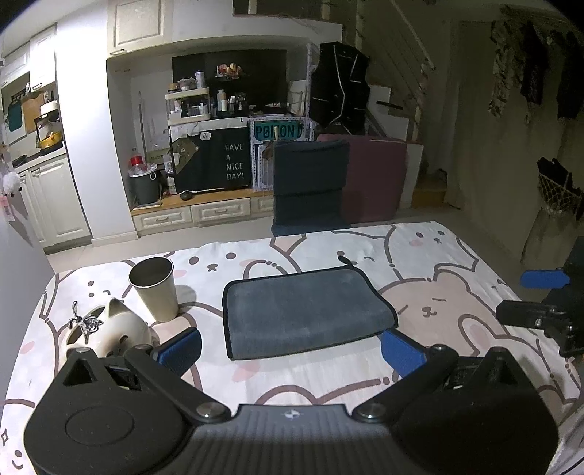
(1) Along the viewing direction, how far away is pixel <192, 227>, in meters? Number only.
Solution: 2.150
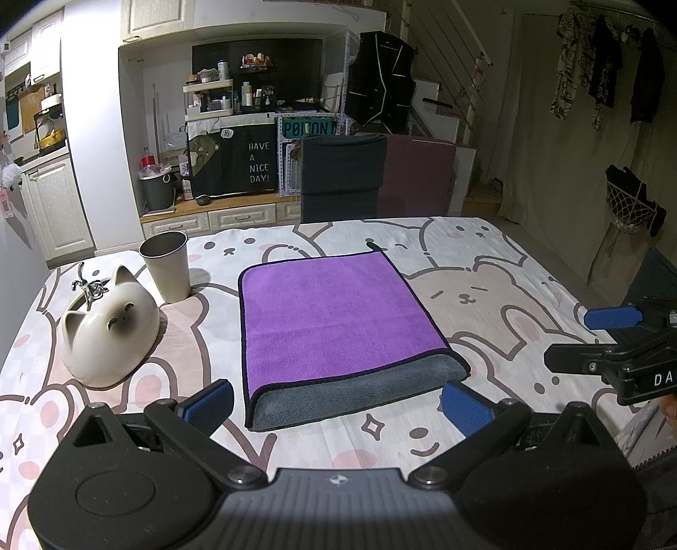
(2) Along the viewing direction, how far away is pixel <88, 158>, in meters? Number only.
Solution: 1.414
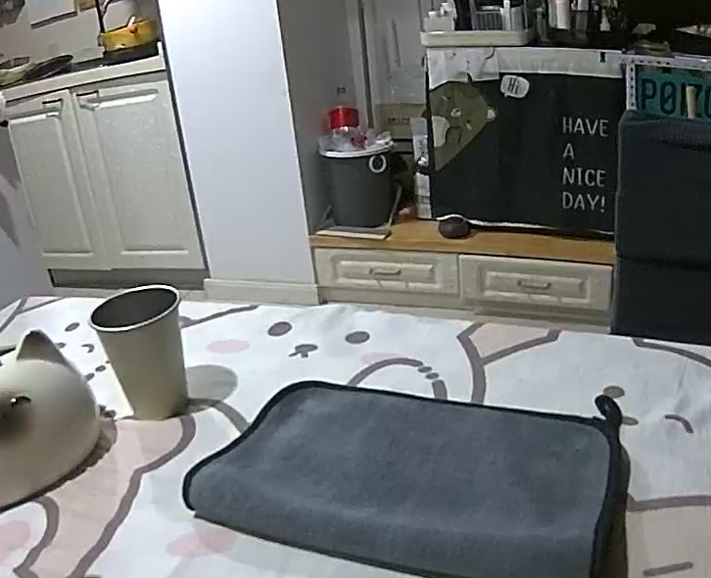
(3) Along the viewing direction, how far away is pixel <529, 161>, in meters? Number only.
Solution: 2.194
